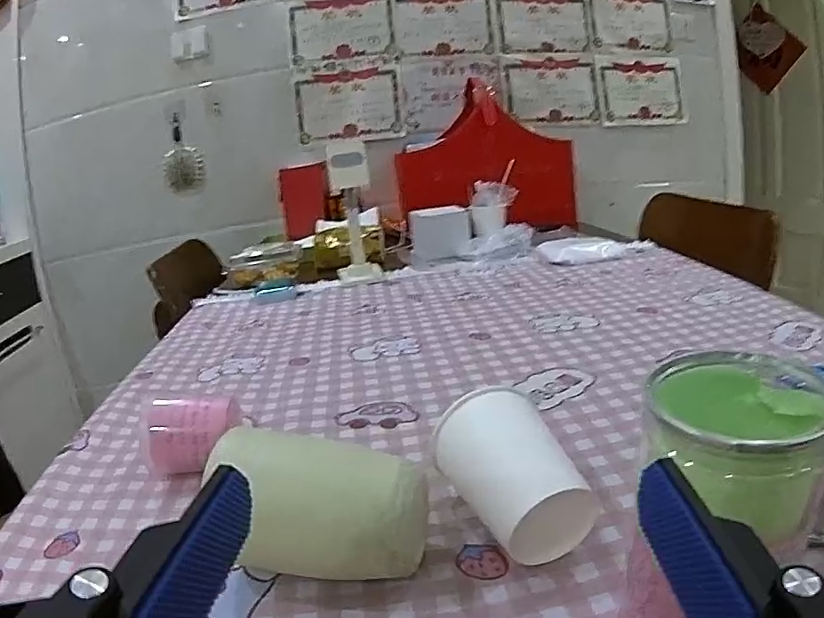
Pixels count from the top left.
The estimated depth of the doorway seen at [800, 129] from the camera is 1.900 m.
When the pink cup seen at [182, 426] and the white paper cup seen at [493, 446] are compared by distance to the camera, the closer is the white paper cup.
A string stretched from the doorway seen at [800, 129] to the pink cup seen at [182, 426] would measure 2.496 m.
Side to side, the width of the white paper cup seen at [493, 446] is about 0.058 m.
